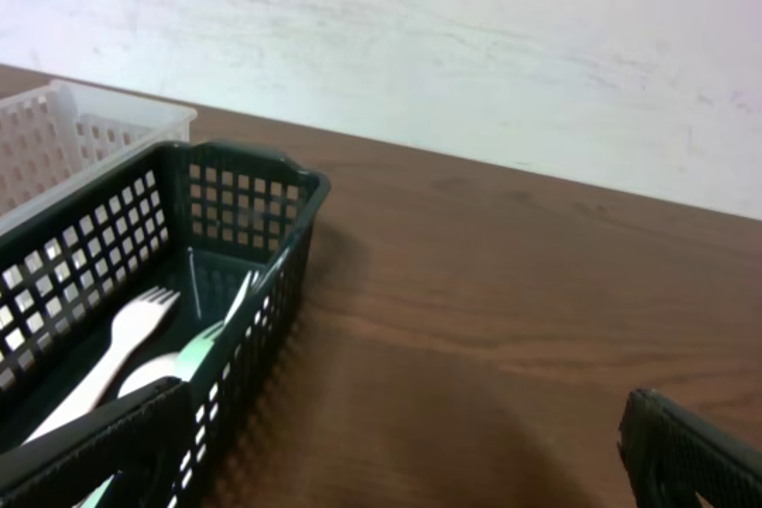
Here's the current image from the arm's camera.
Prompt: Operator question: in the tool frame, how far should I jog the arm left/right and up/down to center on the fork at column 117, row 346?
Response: The gripper should go 16.8 centimetres to the left and 9.0 centimetres down.

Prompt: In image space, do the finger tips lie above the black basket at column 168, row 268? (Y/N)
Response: N.

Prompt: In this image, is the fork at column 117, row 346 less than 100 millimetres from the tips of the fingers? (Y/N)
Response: N.

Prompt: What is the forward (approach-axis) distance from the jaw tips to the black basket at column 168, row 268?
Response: About 22.2 centimetres, forward only.

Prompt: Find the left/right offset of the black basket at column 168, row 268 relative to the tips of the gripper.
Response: From here, 17.2 centimetres to the left.

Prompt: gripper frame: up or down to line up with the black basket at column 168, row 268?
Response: Go down.

